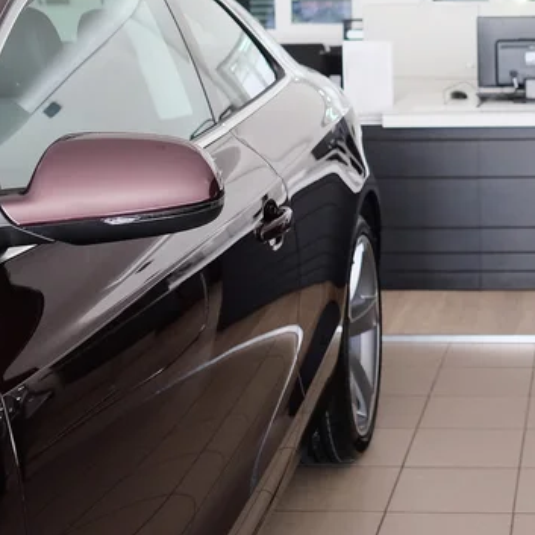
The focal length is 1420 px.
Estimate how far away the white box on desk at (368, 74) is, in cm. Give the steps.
Opposite edges: (368, 39), (368, 117)
Physical size: about 29.1 cm
Size in pixels = 117 - 39 = 78 px
Distance = focal length * physical size / size in pixels = 1420 * 29.1 / 78 = 529.8 cm
